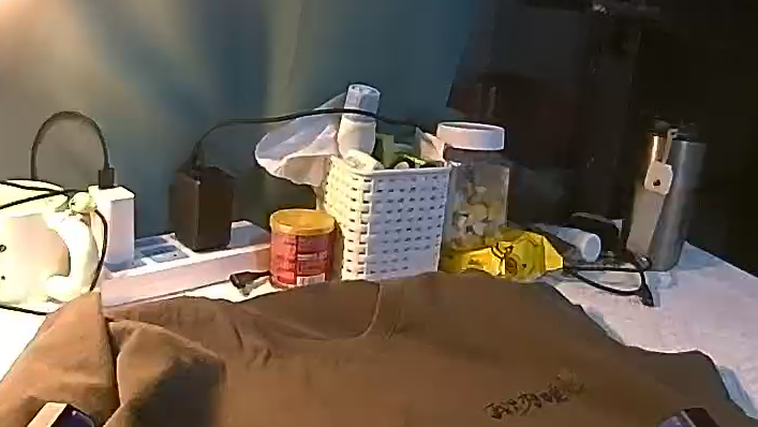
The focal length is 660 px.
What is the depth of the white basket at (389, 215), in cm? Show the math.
Physical size ≈ 9.9 cm
Edge pixels: (335, 218), (443, 224)
Apparent size = √((443 − 335)² + (224 − 218)²) = 108 px
Depth = focal length × physical size ÷ apparent size = 660 × 9.9 ÷ 108 = 60.5 cm
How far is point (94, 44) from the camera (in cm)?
49.3
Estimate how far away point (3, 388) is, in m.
0.316
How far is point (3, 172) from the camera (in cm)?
52.3
